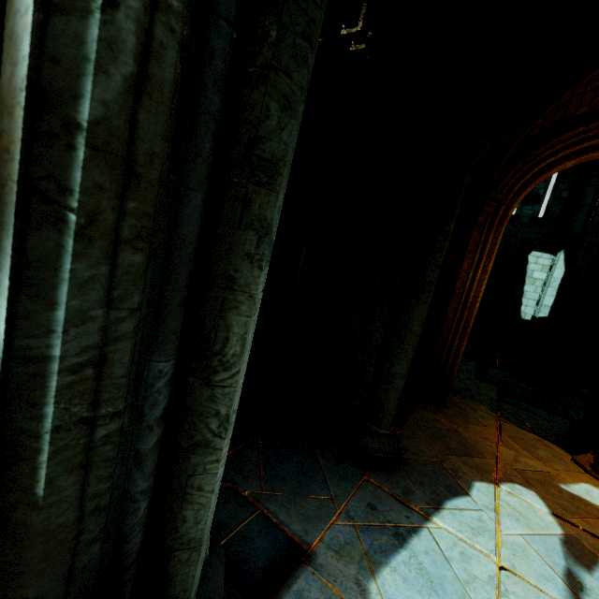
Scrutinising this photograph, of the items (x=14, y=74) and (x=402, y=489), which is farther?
(x=402, y=489)

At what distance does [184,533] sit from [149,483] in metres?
0.32

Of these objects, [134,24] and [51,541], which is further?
[51,541]

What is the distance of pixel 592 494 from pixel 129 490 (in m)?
4.87

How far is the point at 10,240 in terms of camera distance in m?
0.47

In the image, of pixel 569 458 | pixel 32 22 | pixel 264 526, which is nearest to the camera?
pixel 32 22

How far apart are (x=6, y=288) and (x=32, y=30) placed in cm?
38

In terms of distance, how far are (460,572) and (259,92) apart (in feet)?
10.1

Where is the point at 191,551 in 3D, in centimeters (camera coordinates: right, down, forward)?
(-41, 96, 114)

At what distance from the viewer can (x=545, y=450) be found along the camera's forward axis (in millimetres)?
4266

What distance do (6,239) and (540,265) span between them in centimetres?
1572

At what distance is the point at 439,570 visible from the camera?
208cm

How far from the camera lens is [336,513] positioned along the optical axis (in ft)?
7.68

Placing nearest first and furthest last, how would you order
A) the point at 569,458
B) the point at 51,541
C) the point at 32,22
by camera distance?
the point at 32,22, the point at 51,541, the point at 569,458

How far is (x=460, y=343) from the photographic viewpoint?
5172mm

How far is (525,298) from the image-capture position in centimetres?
1252

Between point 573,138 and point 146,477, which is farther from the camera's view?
point 573,138

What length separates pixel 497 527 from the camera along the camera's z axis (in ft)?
8.52

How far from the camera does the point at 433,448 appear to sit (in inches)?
142

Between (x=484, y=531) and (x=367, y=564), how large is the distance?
1211 mm

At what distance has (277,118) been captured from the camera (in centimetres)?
90

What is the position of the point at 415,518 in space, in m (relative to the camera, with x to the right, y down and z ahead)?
(0.96, 1.81, 2.48)

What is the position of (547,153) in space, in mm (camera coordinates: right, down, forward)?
(3655, -2149, 4422)
